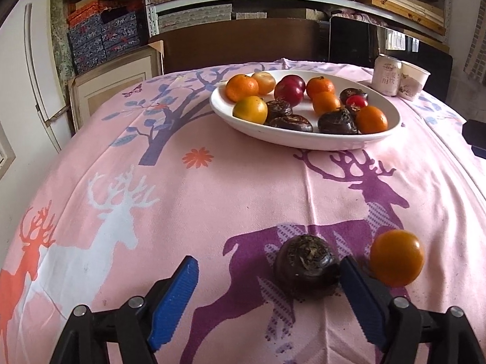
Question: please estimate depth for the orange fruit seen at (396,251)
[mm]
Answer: about 109 mm

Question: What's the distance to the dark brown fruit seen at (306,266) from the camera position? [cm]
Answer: about 11.0 cm

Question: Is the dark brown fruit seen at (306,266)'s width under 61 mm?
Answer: yes

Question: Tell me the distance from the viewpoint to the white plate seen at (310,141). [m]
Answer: about 0.179 m

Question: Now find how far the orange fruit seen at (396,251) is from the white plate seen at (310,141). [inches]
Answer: about 4.5 in

